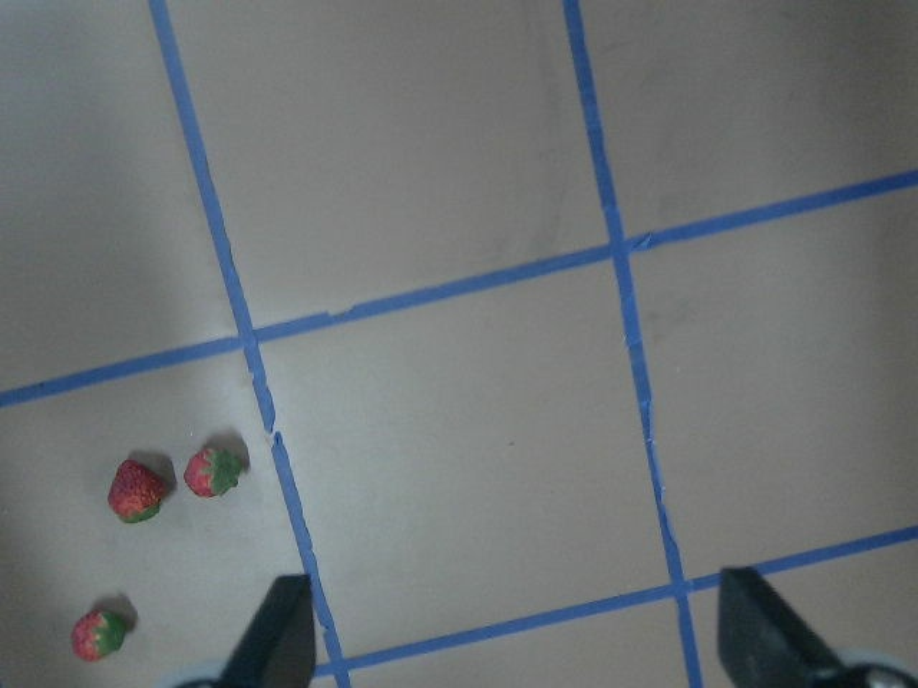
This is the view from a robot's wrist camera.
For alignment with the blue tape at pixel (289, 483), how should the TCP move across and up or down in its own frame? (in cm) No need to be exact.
left 13, down 6

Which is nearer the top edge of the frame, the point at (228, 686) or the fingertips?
the fingertips

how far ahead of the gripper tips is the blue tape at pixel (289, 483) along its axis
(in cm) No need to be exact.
28

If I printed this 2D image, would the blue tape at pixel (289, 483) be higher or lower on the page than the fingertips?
higher

